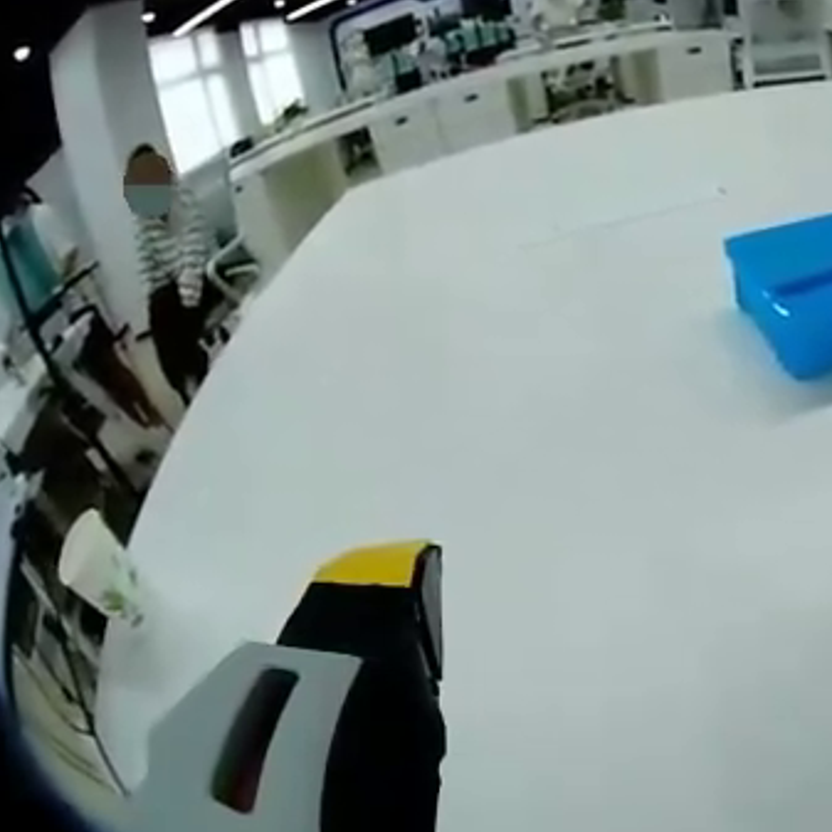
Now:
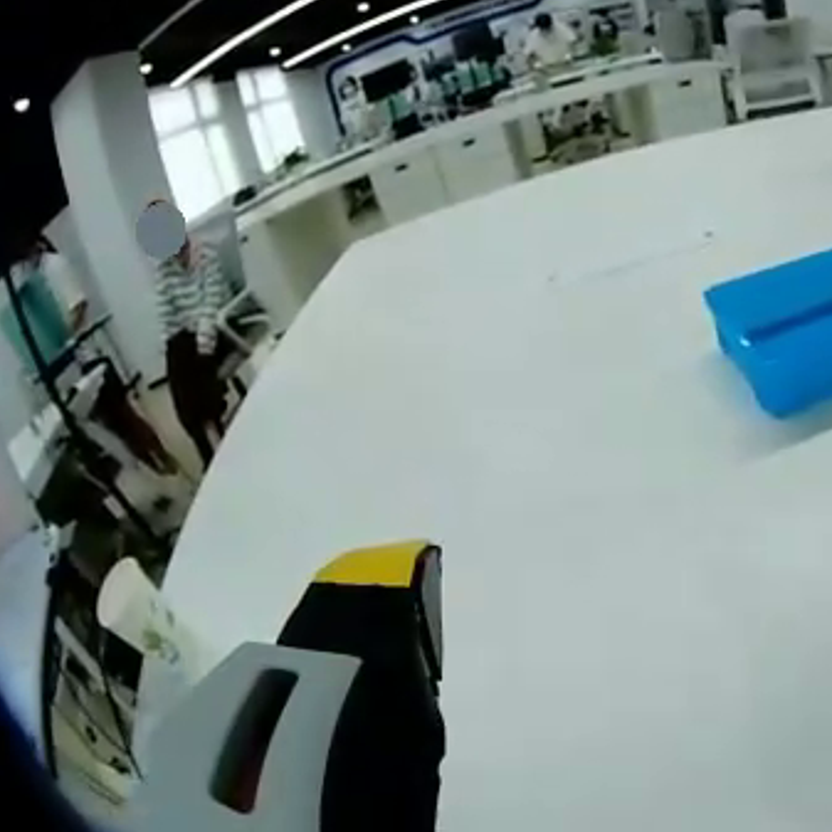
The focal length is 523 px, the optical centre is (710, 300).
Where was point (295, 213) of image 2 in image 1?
[290, 164]
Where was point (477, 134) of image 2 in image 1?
[480, 90]
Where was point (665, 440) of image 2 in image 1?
[676, 398]
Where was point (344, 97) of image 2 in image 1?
[347, 51]
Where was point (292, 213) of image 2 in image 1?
[288, 164]
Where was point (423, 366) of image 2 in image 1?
[414, 312]
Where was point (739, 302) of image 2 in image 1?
[761, 255]
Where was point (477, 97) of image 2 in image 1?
[481, 56]
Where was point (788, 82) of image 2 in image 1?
[798, 56]
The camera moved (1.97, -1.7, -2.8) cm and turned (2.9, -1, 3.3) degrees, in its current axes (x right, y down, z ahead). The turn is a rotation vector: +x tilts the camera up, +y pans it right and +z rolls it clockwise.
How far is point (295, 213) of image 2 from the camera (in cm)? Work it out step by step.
Match in image 1: (290, 164)
Lens distortion: too large to triangulate
Estimated depth ≈ 243.9 cm
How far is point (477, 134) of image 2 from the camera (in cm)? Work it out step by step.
Match in image 1: (480, 90)
Lens distortion: too large to triangulate
Estimated depth ≈ 236.4 cm
